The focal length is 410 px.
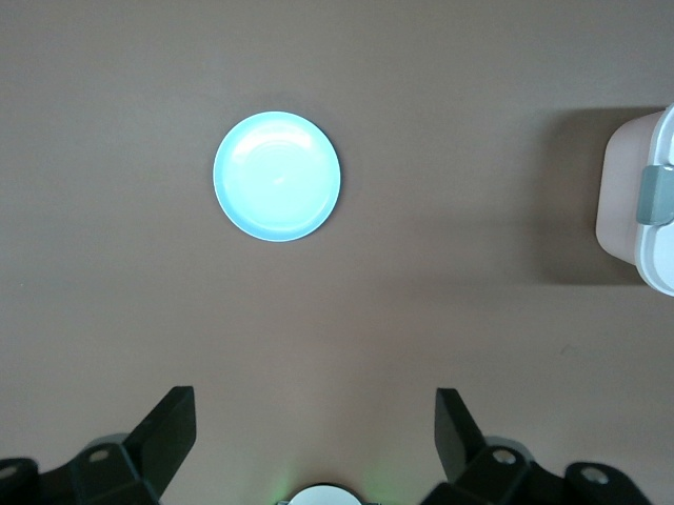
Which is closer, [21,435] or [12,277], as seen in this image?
[12,277]

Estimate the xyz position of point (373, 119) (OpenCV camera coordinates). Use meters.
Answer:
(0.047, -0.197, 0.584)

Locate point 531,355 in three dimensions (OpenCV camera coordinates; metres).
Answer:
(0.307, 0.158, 0.652)

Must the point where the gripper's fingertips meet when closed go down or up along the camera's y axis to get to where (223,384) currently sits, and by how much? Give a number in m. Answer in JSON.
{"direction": "down", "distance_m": 0.153}

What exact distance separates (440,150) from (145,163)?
43.9cm

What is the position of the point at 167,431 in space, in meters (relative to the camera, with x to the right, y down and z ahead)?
(-0.054, 0.055, 0.128)

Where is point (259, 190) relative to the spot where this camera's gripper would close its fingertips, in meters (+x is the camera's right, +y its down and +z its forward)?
(-0.109, -0.160, 0.441)

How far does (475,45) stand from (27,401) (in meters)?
0.93

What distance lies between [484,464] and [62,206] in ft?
2.36

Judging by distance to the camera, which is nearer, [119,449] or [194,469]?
[119,449]

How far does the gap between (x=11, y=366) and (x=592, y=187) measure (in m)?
0.98

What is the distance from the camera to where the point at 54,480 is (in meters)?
0.10

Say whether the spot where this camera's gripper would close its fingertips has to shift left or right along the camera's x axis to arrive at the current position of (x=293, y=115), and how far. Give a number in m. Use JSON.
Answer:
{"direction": "left", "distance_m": 0.056}

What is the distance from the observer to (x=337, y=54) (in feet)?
1.86

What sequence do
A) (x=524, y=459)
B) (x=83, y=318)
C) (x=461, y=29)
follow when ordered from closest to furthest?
1. (x=524, y=459)
2. (x=461, y=29)
3. (x=83, y=318)

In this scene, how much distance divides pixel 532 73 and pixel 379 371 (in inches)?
19.67

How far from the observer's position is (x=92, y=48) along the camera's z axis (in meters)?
0.58

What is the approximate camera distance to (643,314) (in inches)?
24.80

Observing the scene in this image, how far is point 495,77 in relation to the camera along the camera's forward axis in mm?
565

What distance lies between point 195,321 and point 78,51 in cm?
43.2

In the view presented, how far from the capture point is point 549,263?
2.031ft

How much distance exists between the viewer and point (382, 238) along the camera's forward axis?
621 mm

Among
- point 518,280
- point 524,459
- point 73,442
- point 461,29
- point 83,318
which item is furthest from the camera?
point 73,442

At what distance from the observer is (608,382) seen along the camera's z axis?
2.155 feet

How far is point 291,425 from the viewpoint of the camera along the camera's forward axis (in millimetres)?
697

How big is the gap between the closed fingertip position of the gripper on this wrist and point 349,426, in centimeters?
57.6

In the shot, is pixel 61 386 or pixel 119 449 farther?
pixel 61 386
